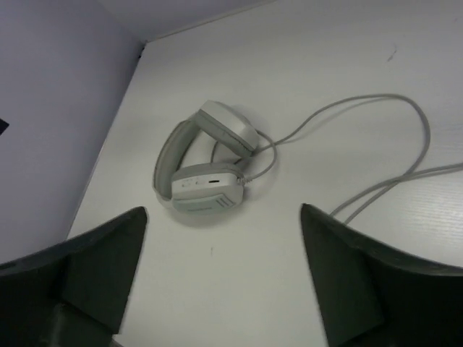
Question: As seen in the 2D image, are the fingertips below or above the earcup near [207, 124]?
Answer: Below

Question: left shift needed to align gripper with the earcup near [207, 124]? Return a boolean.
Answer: True

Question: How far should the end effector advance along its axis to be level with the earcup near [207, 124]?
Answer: Roughly 24.5 cm

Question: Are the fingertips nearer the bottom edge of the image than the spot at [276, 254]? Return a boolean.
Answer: False

